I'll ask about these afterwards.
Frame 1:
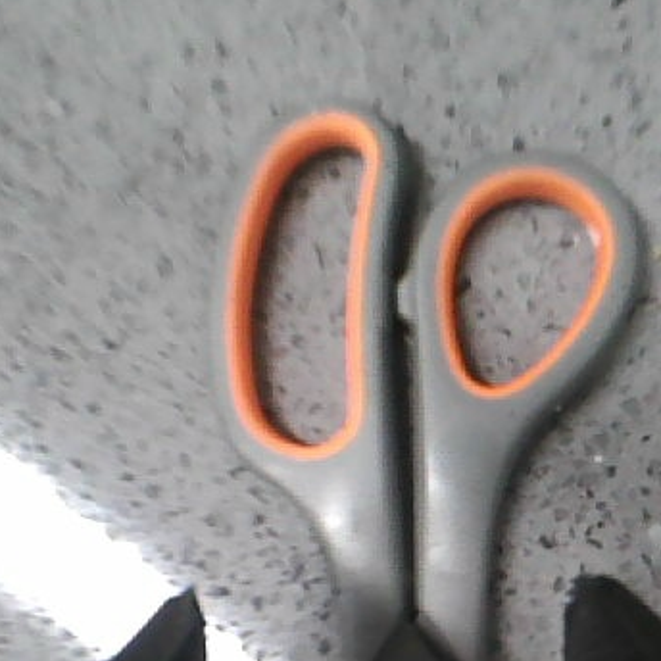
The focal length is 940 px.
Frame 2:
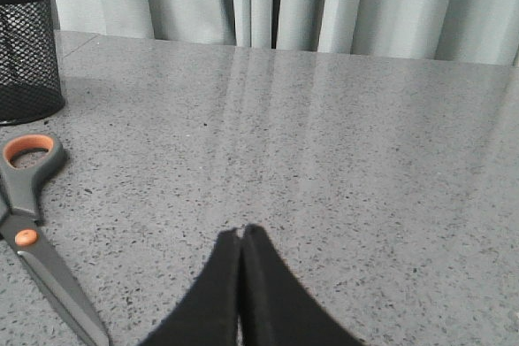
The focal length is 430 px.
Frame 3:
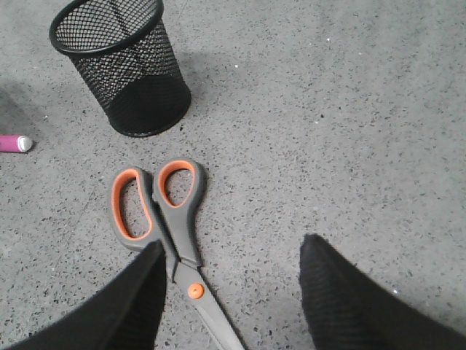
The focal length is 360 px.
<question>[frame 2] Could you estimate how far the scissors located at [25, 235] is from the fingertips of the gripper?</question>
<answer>14.8 centimeters</answer>
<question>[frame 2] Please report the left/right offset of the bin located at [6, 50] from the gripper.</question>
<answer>left: 17.1 centimeters</answer>
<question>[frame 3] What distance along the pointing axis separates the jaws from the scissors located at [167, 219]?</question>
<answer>13.4 centimeters</answer>
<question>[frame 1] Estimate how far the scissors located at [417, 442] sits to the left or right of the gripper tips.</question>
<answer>right: 0.4 centimeters</answer>
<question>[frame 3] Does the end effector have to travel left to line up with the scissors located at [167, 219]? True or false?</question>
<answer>true</answer>
